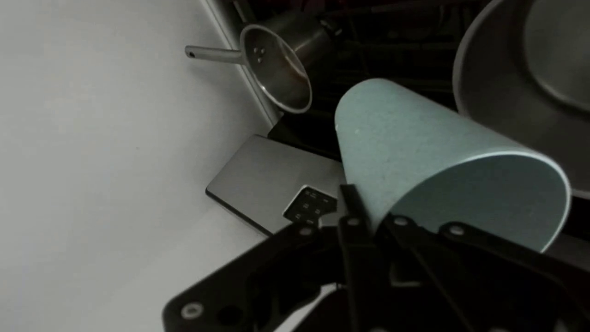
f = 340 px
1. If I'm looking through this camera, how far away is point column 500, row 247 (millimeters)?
109 millimeters
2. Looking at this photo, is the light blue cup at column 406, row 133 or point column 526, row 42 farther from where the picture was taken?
point column 526, row 42
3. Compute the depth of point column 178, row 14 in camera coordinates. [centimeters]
69.8 centimeters
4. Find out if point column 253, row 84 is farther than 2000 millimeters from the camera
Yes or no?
no
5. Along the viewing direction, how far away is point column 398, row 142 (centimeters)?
15.0 centimeters
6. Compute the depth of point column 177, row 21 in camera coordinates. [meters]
0.702 meters
